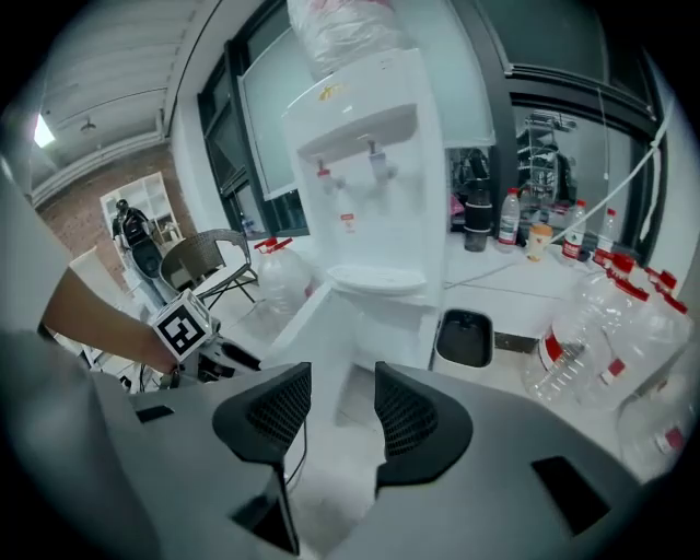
Comparing how far point column 483, row 181 and point column 339, row 140 are from the camera, the nearer is point column 339, row 140.
A straight line from point column 395, row 191 to point column 426, row 237 would be 3.9in long.
In the real scene, point column 240, row 319 and point column 475, row 289 are separated by 54.7in, point to point.
The range from the camera to point column 395, row 191 is 10.5in.
The vector from point column 339, row 140 to point column 354, row 426 has a length of 30.5in.
